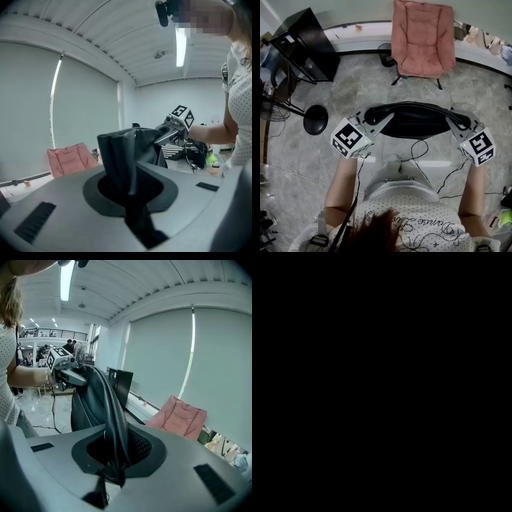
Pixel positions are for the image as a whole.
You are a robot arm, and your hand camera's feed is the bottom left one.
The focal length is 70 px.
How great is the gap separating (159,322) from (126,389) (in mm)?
1669

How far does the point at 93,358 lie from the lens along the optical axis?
4.17 m

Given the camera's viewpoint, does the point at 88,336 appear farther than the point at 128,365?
Yes

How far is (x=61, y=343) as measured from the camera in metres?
4.14

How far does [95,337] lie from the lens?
4619 millimetres

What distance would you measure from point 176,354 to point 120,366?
1592 millimetres

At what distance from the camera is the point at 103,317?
84.86 inches

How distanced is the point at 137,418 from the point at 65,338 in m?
7.62

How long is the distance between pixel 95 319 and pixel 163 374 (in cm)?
303.7

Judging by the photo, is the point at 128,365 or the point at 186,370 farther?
the point at 128,365

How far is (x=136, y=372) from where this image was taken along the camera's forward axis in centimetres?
190.2

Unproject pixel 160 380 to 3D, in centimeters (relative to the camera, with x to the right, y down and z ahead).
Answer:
(67.7, -11.1, 141.1)

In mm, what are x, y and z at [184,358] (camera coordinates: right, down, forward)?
(971, -457, 1028)

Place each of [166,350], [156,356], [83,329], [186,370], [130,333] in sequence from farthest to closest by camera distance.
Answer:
[83,329] > [130,333] > [156,356] > [166,350] > [186,370]

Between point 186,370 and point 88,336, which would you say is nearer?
point 186,370

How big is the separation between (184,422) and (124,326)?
8.731 feet

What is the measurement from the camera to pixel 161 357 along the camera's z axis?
4.450 feet

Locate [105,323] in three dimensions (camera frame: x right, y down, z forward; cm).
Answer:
(-80.2, -248.7, 238.7)

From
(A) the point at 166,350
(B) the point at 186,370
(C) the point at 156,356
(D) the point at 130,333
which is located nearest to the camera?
(B) the point at 186,370

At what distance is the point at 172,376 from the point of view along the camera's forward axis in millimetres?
1208

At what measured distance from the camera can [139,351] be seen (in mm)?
1763

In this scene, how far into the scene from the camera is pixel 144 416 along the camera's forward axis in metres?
1.52

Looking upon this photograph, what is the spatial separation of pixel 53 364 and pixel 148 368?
5.374ft
